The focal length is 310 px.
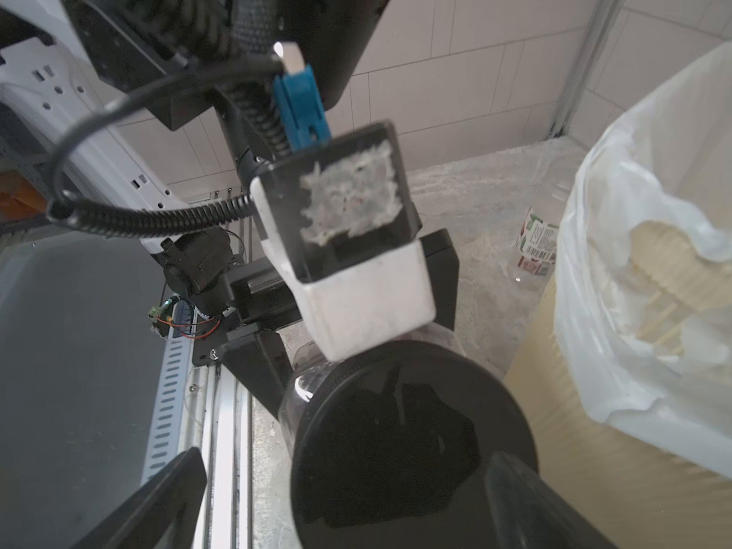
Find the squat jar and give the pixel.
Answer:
(298, 385)

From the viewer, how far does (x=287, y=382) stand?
149 millimetres

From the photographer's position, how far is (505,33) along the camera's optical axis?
2.033 feet

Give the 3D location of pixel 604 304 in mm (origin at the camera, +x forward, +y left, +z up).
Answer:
(142, -103, -13)

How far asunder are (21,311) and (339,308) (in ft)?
2.464

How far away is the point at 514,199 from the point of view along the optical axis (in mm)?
635

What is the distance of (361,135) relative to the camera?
2.54 inches

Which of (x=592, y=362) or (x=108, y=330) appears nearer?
(x=592, y=362)

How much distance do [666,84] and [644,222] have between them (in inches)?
4.96

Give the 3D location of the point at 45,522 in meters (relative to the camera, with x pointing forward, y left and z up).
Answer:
(0.308, 0.366, -0.263)

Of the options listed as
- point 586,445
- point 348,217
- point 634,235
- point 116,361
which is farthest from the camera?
point 116,361

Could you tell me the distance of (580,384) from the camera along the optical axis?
14.9 centimetres

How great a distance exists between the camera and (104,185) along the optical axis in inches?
11.99

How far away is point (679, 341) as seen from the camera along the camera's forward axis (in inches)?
4.77

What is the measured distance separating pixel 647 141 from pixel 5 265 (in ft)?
3.218

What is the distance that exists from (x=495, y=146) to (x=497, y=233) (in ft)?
0.986

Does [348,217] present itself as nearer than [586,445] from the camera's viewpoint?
Yes

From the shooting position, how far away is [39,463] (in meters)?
0.348
